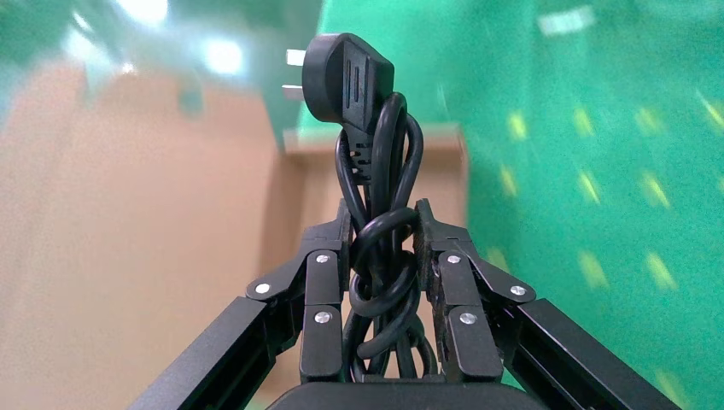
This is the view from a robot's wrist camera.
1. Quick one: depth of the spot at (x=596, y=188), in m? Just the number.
0.269
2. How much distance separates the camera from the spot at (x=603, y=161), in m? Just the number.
0.271
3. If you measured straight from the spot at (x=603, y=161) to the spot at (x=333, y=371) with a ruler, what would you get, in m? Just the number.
0.273
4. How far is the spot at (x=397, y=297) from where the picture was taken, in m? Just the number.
0.142
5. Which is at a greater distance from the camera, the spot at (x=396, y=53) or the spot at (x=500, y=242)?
spot at (x=396, y=53)
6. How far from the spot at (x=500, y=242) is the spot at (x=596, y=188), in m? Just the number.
0.078
